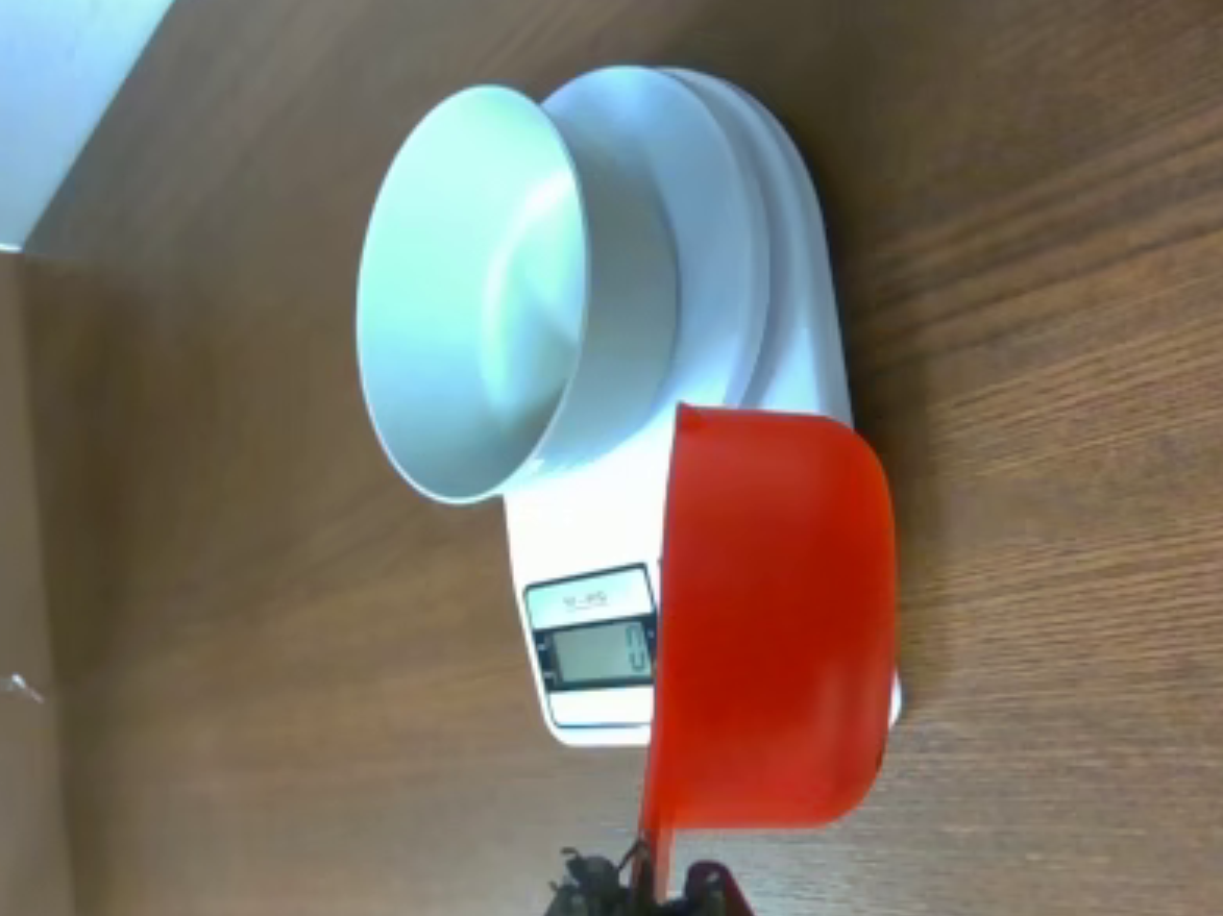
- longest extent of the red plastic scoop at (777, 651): 0.042 m.
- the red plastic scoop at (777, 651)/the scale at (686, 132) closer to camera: The red plastic scoop.
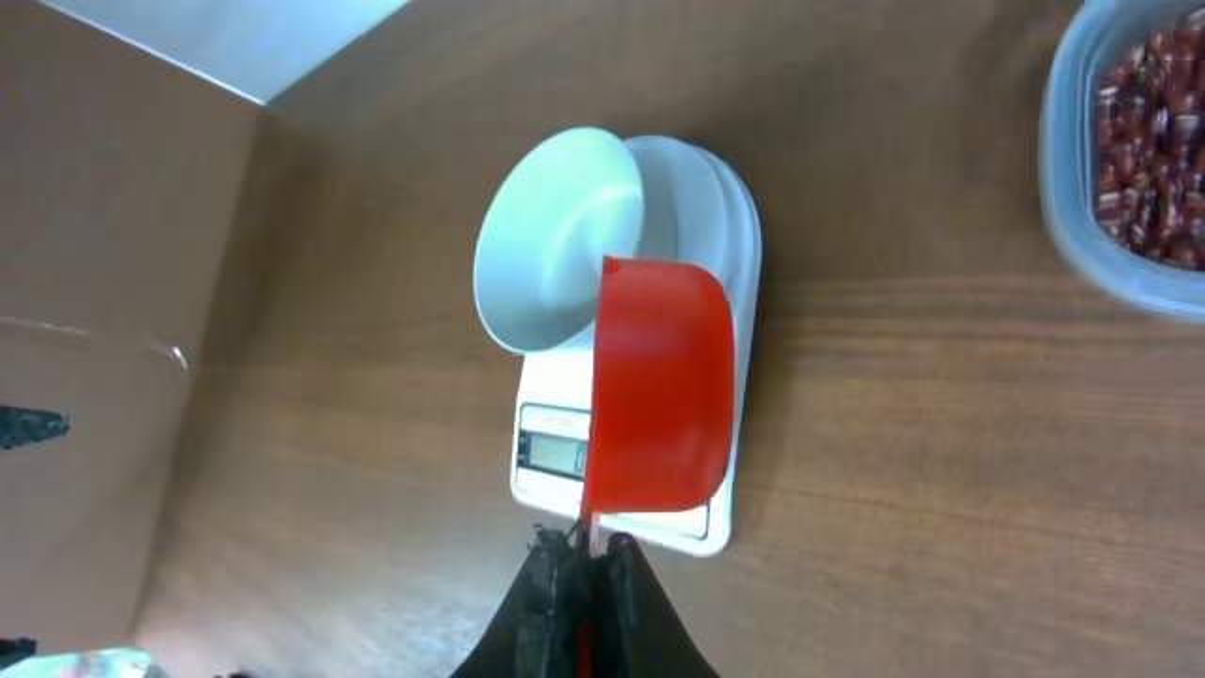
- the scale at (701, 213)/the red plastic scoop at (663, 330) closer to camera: The red plastic scoop.
